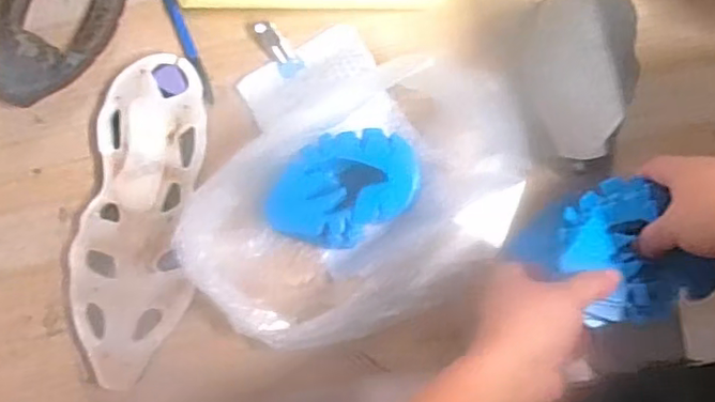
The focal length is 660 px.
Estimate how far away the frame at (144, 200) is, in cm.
58.2
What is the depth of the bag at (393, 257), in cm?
53.1
